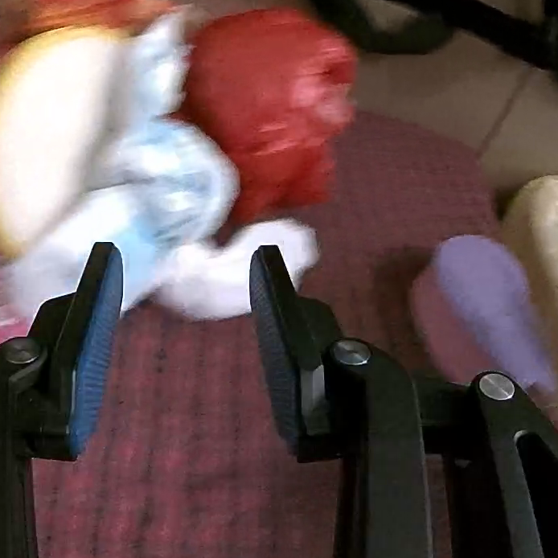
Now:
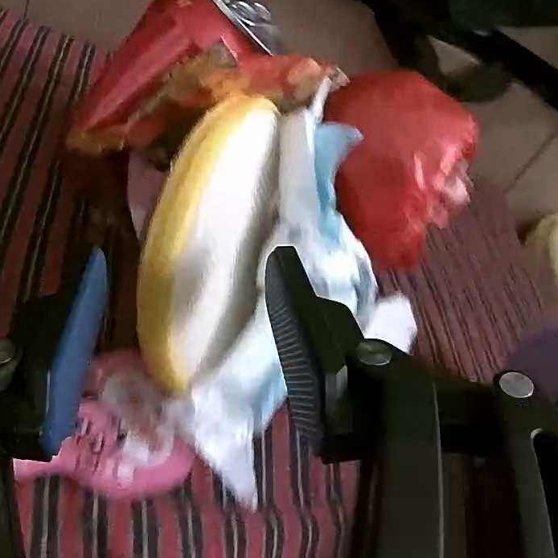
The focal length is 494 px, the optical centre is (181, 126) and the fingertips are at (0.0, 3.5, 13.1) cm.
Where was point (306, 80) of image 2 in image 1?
[150, 14]
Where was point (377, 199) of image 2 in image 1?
[238, 119]
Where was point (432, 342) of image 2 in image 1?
[342, 276]
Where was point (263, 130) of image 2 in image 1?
[95, 52]
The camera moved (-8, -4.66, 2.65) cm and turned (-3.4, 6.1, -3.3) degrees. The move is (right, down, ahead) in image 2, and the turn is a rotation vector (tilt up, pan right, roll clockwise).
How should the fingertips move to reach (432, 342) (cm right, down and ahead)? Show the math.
Same point in image 1: (342, 276)
Lens distortion: too large to triangulate
Estimated depth ≈ 23.0 cm
Right of the camera ≈ 14.0 cm
Down from the camera ≈ 12.0 cm
From the fingertips = (right, down, depth) − fingertips = (14.0, 12.0, 23.0) − (0.0, 3.5, 13.1) = (14.0, 8.5, 9.9) cm
Between the fingers? no
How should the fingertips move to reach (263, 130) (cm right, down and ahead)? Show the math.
Same point in image 1: (95, 52)
Lens distortion: small
Without the rotation = (95, 52) rotated by (3.4, -6.1, 3.3) degrees = (44, 13)
Disparity in x = 44 − 263 = -219 px
Pixels from centre = 44 − 181 = -137 px
Depth = (focal length × move right − pixels from centre × move ahead) / disparity = (494 × (-8) − (-137) × 2.65) / (-219) = (-3952 − (-363.05)) / (-219) = -3588.95 / (-219) = 16.4 cm
Right of the camera = (x − centre x) × depth / focal length = (263 − 181) × 16.4 / 494 = 2.7 cm
Down from the camera = (y − centre y) × depth / focal length = (130 − 126) × 16.4 / 494 = 0.1 cm
From the fingertips = (right, down, depth) − fingertips = (2.7, 0.1, 16.4) − (0.0, 3.5, 13.1) = (2.7, -3.4, 3.3) cm
Between the fingers? no
